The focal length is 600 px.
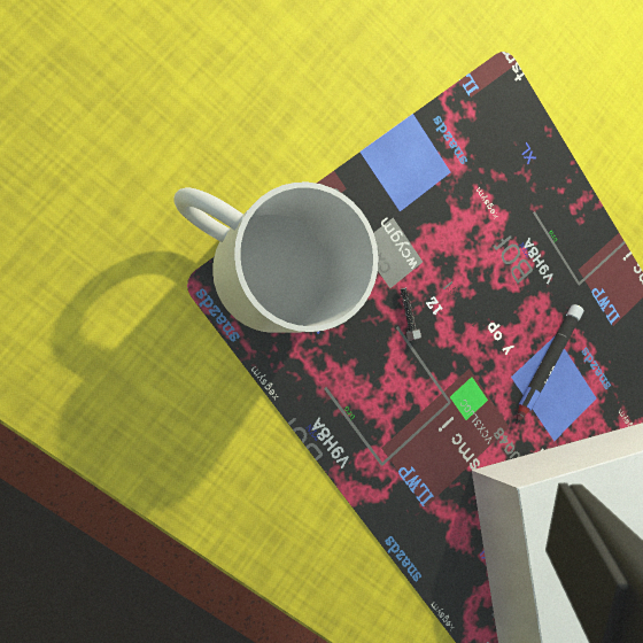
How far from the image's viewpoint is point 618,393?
1.598ft

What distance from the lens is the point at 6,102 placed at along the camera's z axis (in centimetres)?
35.3

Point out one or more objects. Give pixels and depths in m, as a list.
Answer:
- pen (549, 361): 0.456 m
- mug (288, 256): 0.399 m
- bolt (409, 318): 0.423 m
- box (526, 520): 0.392 m

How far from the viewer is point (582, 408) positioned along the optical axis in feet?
1.560

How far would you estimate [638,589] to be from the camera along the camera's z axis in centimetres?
7.2

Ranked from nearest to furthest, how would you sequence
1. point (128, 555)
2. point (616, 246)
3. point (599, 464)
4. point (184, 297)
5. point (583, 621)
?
point (583, 621) → point (184, 297) → point (599, 464) → point (616, 246) → point (128, 555)

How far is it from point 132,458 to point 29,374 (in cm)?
7.9

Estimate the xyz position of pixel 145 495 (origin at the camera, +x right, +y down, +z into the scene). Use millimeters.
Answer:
(-109, 108, 372)

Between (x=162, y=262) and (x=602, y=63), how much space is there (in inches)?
15.31

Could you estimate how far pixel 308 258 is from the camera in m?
0.403

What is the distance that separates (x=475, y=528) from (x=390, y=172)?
0.874 feet

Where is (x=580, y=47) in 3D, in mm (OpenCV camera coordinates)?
(209, -221, 485)

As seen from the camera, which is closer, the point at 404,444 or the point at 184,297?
the point at 184,297

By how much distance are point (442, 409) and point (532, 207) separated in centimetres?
17.2

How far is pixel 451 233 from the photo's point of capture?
0.442 metres

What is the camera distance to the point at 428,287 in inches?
17.14

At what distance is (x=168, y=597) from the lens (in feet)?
3.734

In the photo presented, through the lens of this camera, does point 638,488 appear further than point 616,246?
No
